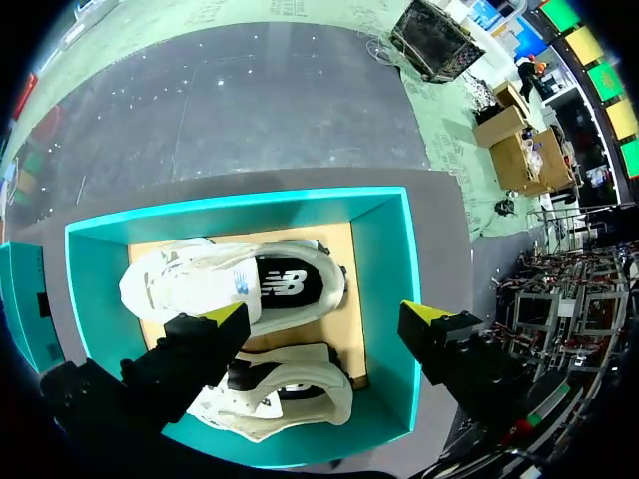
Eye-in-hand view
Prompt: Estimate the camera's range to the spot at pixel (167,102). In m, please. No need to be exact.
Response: 0.95m

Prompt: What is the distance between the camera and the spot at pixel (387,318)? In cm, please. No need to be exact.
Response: 22cm

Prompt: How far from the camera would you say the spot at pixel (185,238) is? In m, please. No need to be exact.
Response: 0.24m

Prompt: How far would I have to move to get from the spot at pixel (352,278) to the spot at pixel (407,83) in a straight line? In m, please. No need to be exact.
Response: 1.89m

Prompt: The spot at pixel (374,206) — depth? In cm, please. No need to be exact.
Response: 22cm

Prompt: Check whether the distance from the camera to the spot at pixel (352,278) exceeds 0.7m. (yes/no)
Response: No

